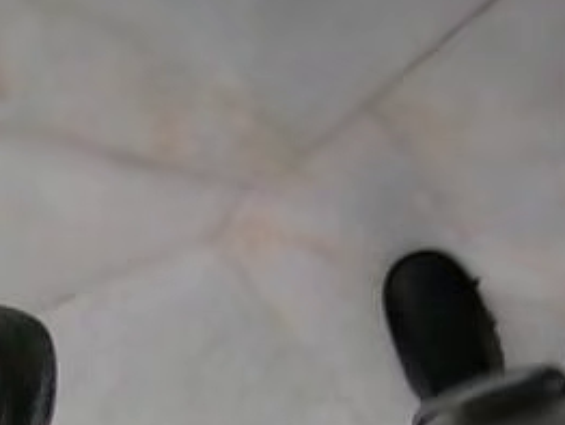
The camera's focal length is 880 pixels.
**Question:** Compute the depth of the spot at <59, 177> in camera coordinates. Report lengths in cm.
**Answer:** Close to 65.5 centimetres.

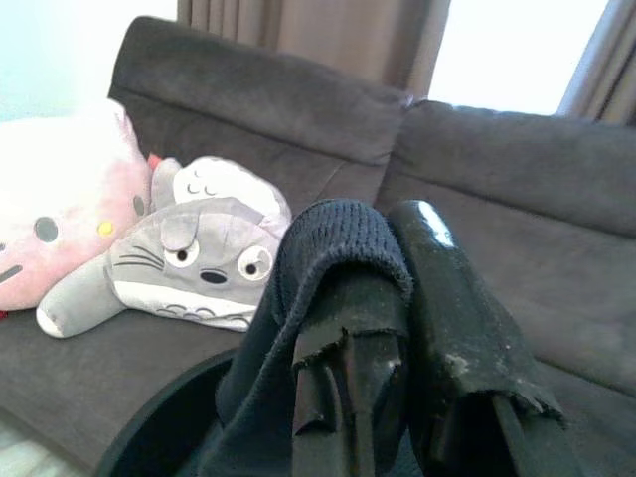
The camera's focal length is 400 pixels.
**Question:** Compute the depth of the spot at <401, 148> in camera coordinates. Report lengths in cm.
**Answer:** Close to 95.0 centimetres.

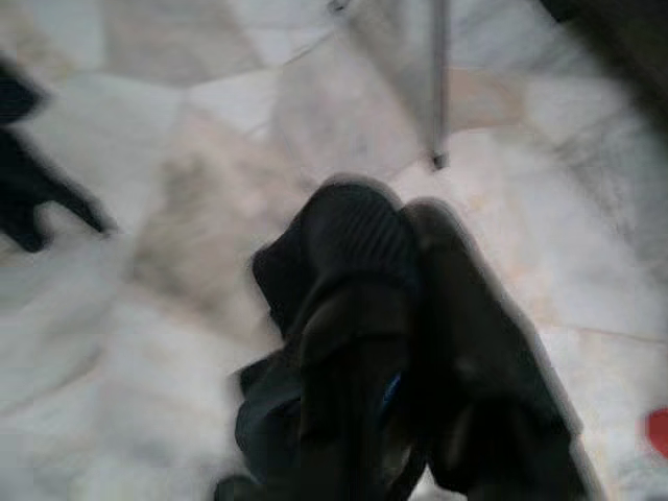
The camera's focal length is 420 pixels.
**Question:** Compute the depth of the spot at <195, 63> in camera coordinates. Report lengths in cm.
**Answer:** Close to 81.8 centimetres.

